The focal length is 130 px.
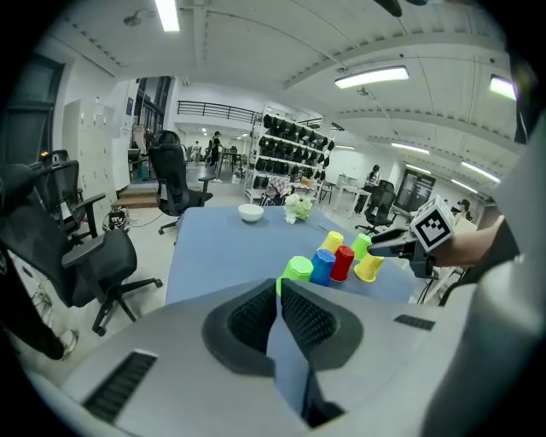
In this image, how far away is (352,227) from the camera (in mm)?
2604

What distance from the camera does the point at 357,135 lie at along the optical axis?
12.262ft

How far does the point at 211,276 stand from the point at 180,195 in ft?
3.959

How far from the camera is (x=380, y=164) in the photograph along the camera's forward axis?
392.5 cm

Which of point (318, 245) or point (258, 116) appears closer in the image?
point (318, 245)

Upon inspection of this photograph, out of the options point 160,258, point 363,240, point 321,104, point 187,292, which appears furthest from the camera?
point 321,104

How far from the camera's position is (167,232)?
54.07 inches

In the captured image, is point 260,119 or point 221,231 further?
point 260,119

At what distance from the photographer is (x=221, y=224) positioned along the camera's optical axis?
0.460m

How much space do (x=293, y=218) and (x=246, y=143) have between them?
5058mm

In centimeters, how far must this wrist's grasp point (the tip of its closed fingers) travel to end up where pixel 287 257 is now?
26.7

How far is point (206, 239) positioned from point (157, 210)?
7.555ft

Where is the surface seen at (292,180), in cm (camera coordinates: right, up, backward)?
(30.0, 69.1, -234.7)

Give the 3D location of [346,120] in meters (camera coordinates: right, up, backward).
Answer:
(2.148, 2.946, -3.083)

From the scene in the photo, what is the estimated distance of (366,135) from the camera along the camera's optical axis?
363.8cm

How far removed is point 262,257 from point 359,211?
396.6 centimetres

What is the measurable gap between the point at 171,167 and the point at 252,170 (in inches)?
74.04

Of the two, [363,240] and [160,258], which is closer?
[363,240]

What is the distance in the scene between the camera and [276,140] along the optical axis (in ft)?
7.700

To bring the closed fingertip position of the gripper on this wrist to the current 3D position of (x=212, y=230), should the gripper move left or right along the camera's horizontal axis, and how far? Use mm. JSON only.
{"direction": "left", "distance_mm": 223}

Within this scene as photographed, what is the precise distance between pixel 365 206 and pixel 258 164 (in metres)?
3.121

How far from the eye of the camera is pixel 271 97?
2819mm

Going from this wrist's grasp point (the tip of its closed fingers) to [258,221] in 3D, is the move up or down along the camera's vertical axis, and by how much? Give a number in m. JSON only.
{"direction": "up", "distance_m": 0.036}

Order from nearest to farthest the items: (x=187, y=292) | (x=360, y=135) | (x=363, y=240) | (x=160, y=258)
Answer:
(x=187, y=292) < (x=363, y=240) < (x=160, y=258) < (x=360, y=135)

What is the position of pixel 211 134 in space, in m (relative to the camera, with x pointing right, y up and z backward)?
(-2.463, 3.151, -4.085)

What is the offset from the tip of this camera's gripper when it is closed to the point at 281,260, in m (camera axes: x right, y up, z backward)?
(0.006, -0.069, -0.241)

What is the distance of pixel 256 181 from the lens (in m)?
2.547
